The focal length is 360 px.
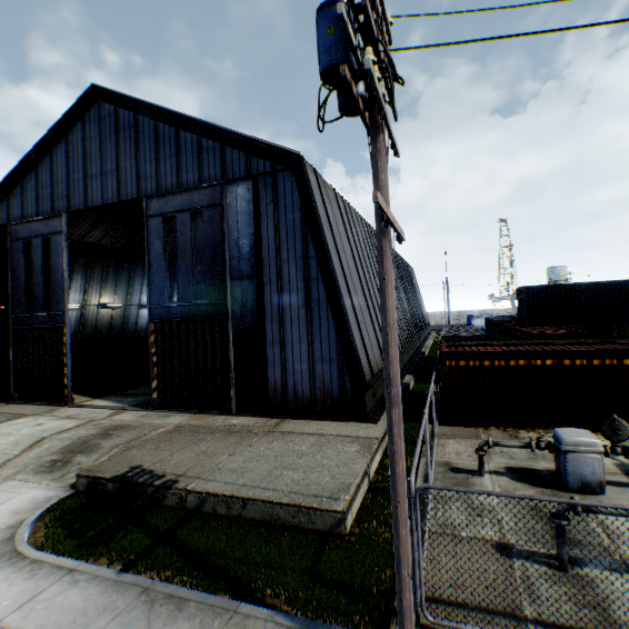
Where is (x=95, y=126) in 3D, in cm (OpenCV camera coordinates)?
(-1177, -1016, 1905)

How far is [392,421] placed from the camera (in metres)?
4.68

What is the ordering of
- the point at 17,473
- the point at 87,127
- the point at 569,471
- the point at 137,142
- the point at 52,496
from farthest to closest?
1. the point at 87,127
2. the point at 137,142
3. the point at 17,473
4. the point at 52,496
5. the point at 569,471

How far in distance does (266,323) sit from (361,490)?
27.0 feet

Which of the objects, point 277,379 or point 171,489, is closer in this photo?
point 171,489

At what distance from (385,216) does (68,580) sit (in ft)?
29.1

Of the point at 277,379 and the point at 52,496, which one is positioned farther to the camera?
the point at 277,379

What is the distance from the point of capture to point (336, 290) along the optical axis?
14.5 meters

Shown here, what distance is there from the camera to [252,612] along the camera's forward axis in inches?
240

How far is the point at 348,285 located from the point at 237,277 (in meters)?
5.02

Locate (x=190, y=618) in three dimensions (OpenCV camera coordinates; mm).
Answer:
(-2012, 4944, 6082)

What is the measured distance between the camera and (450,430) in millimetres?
13890

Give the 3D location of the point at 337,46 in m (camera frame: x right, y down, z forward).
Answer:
(0.29, -3.34, 4.28)

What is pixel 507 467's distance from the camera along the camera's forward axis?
34.7ft

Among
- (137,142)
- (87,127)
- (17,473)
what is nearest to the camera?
(17,473)

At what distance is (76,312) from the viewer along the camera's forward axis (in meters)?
30.7

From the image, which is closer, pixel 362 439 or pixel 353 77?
pixel 353 77

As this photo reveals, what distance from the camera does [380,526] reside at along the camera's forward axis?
8.38 metres

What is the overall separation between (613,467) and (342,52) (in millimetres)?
12636

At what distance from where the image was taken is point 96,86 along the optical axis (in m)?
18.5

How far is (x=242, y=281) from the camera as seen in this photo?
16.0m

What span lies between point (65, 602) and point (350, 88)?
370 inches

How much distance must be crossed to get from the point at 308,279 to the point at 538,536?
10.8m
